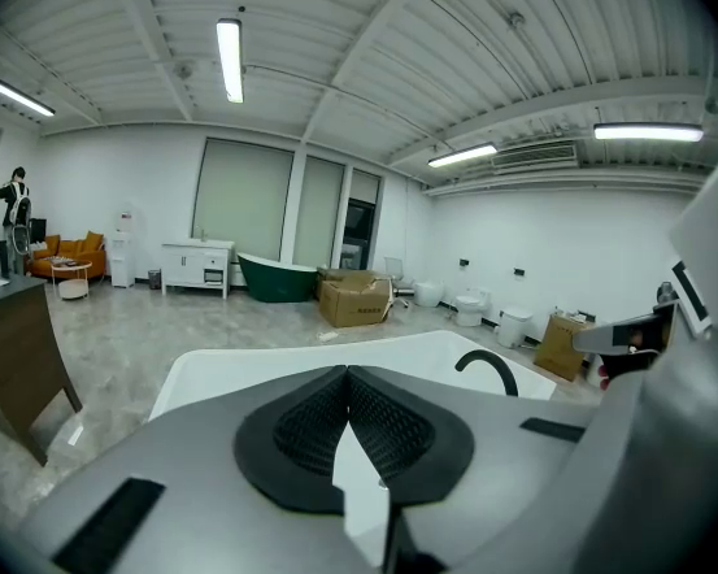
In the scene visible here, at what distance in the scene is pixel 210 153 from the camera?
7.590ft

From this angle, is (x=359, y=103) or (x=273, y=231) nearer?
(x=359, y=103)

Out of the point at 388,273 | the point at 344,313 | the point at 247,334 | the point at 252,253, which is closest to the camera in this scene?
the point at 247,334

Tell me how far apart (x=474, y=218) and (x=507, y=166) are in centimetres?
127.5

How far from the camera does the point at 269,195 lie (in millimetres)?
2990

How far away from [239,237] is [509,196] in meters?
4.79

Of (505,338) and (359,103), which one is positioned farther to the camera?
(505,338)

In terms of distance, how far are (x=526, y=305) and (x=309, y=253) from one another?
3.88 meters

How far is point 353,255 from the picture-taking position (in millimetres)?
4118

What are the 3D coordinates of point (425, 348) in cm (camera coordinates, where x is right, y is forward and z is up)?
(40.0, 113.9, -37.5)

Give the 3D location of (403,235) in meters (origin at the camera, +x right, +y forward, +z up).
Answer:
(1.005, 4.277, 1.151)

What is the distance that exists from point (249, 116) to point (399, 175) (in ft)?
10.41

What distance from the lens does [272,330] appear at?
76.94 inches

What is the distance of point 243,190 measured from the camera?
2.76 meters

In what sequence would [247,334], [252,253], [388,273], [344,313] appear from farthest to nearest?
[388,273] > [252,253] > [344,313] > [247,334]

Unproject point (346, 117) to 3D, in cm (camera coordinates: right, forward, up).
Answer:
(-15.9, 227.4, 247.8)

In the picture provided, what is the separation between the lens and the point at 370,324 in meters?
2.60

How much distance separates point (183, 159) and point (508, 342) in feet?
18.58

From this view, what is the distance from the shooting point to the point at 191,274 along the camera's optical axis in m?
2.20

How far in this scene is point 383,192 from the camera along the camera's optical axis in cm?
385.3

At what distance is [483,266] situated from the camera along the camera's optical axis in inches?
132.85

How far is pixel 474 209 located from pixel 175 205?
5.41 m

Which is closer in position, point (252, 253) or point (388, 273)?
point (252, 253)
